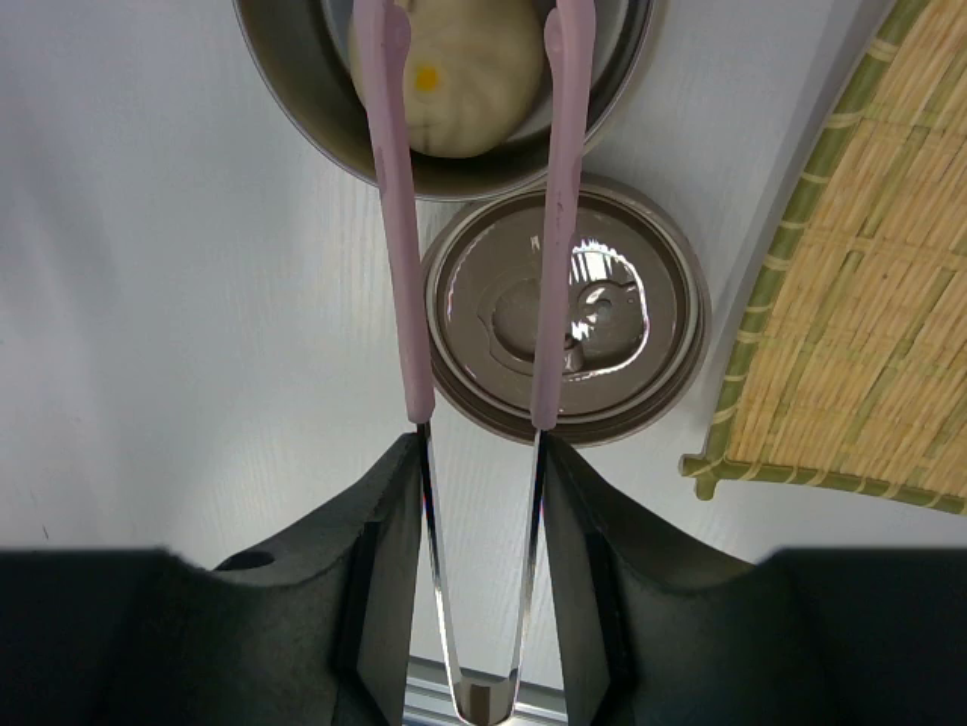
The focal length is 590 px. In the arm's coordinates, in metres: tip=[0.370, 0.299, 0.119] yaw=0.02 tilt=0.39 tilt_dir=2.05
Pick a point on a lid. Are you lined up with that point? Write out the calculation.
Lid: pixel (635, 325)
Spot straight below the gripper: (531, 290)
Gap right in the image ≈ 0.042 m
Gap up in the image ≈ -0.014 m
Image right, in the arm's axes = (cos(yaw), sin(yaw)) = (cos(0.02), sin(0.02)) = (1.000, 0.020)
Image up, in the arm's axes = (-sin(yaw), cos(yaw)) = (-0.020, 1.000)
Move = gap right × image right + gap up × image up = 0.042 × (1.000, 0.020) + (-0.014) × (-0.020, 1.000) = (0.042, -0.013) m
New position = tip + move = (0.370, 0.299) + (0.042, -0.013) = (0.412, 0.286) m
Length of the move = √(0.042² + (-0.013)²) = 0.044 m
Lined up (within 0.02 m)? 0.044 ≥ 0.02, so no
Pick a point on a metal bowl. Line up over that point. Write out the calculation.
Metal bowl: pixel (295, 68)
Spot straight below the gripper: (531, 290)
Gap right in the image ≈ -0.070 m
Gap up in the image ≈ 0.082 m
Image right, in the arm's axes = (cos(yaw), sin(yaw)) = (cos(0.02), sin(0.02)) = (1.000, 0.020)
Image up, in the arm's axes = (-sin(yaw), cos(yaw)) = (-0.020, 1.000)
Move = gap right × image right + gap up × image up = -0.070 × (1.000, 0.020) + 0.082 × (-0.020, 1.000) = (-0.072, 0.081) m
New position = tip + move = (0.370, 0.299) + (-0.072, 0.081) = (0.298, 0.380) m
Length of the move = √((-0.072)² + 0.081²) = 0.108 m
Lined up before moving (within 0.02 m)? 0.108 ≥ 0.02, so no
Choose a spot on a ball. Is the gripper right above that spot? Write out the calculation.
Ball: pixel (461, 76)
Spot straight below the gripper: (531, 290)
Gap right in the image ≈ -0.017 m
Gap up in the image ≈ 0.079 m
Image right, in the arm's axes = (cos(yaw), sin(yaw)) = (cos(0.02), sin(0.02)) = (1.000, 0.020)
Image up, in the arm's axes = (-sin(yaw), cos(yaw)) = (-0.020, 1.000)
Move = gap right × image right + gap up × image up = -0.017 × (1.000, 0.020) + 0.079 × (-0.020, 1.000) = (-0.019, 0.079) m
New position = tip + move = (0.370, 0.299) + (-0.019, 0.079) = (0.351, 0.378) m
Length of the move = √((-0.019)² + 0.079²) = 0.081 m
Lined up (within 0.02 m)? 0.081 ≥ 0.02, so no
